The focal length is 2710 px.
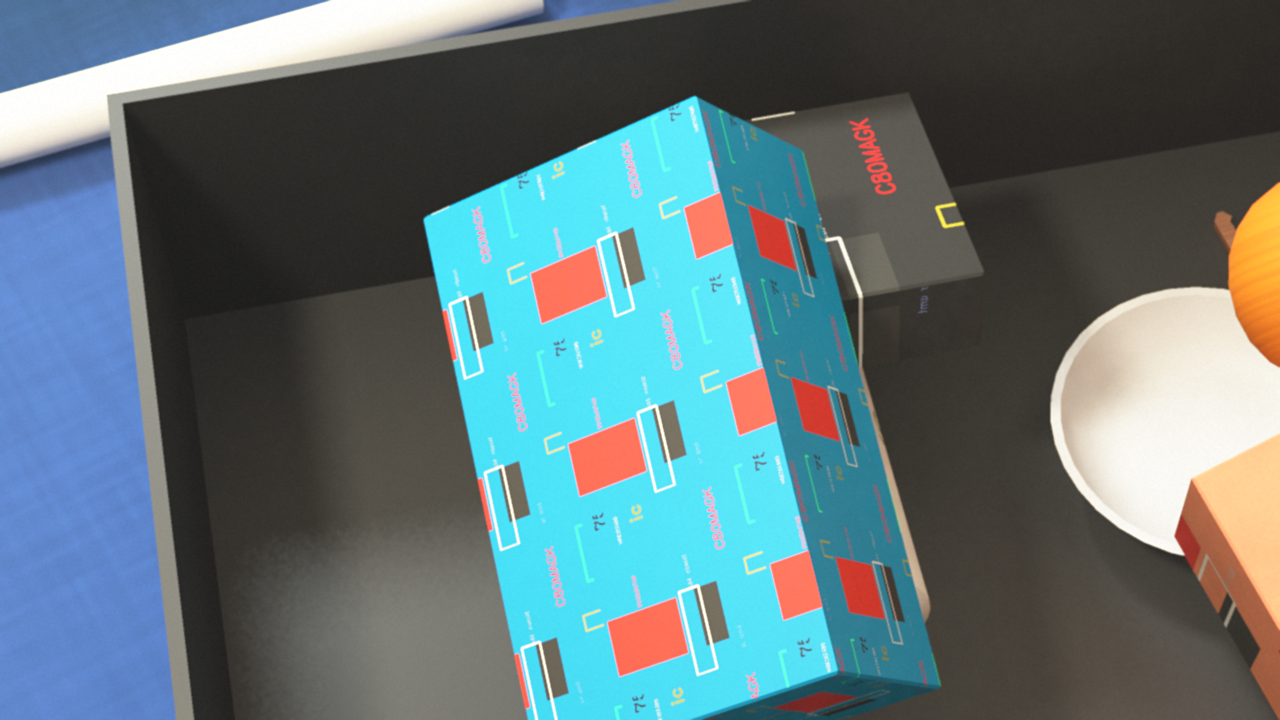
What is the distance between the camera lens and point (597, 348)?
0.740 meters

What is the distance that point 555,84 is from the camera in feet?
2.790

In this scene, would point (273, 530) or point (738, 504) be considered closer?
point (738, 504)

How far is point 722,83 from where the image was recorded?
866mm

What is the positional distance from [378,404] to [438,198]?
71 millimetres

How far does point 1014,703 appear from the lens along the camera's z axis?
2.730ft

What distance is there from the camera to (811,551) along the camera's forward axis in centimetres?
69.9

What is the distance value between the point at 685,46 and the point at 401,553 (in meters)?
0.184

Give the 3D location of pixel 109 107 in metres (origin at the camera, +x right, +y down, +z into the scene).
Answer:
(-0.160, -0.076, 0.817)

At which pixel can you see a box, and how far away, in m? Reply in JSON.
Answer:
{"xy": [676, 434], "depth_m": 0.723}

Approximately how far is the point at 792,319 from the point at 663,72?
14.4 cm

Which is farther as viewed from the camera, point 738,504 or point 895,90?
point 895,90

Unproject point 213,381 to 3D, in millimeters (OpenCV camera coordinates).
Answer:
(-142, 7, 902)

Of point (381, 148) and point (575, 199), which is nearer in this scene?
point (575, 199)

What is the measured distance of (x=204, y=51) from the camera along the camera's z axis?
3.118 ft

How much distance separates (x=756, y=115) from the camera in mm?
884

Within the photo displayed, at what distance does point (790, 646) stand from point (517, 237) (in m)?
0.145

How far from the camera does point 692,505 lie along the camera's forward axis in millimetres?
717
